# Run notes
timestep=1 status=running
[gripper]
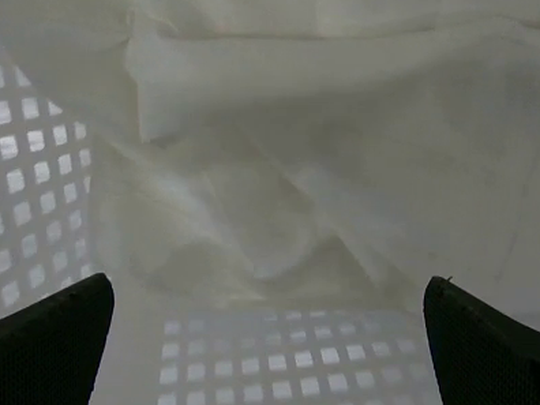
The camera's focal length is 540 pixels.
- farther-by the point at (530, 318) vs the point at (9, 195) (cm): 4.8
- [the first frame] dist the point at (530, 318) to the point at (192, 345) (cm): 13.4
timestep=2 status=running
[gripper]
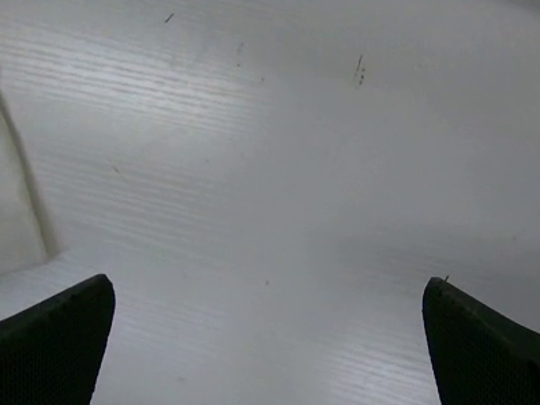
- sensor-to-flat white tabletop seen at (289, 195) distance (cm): 32.6
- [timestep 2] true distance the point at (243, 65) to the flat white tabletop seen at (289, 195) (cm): 8.3
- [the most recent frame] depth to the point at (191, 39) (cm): 32.4
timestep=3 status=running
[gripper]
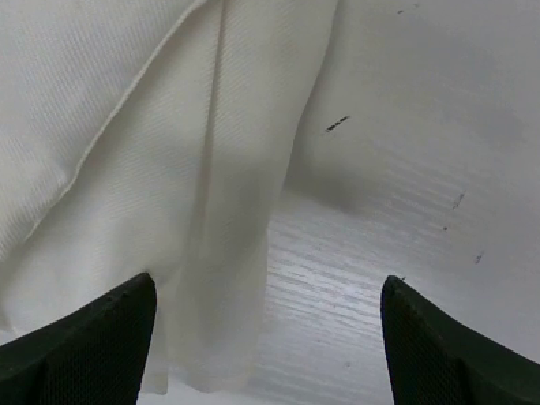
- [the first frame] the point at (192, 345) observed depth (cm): 20.9
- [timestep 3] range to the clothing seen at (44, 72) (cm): 13.2
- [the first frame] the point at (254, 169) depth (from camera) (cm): 20.3
